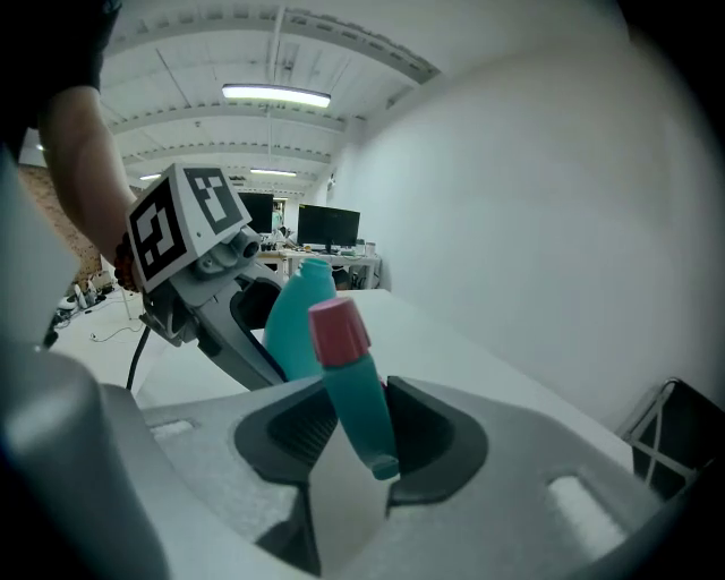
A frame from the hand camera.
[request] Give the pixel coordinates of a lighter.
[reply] I'd need a view that shows the lighter, and this one doesn't.
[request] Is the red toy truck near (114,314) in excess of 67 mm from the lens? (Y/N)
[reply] I can't spot any red toy truck.
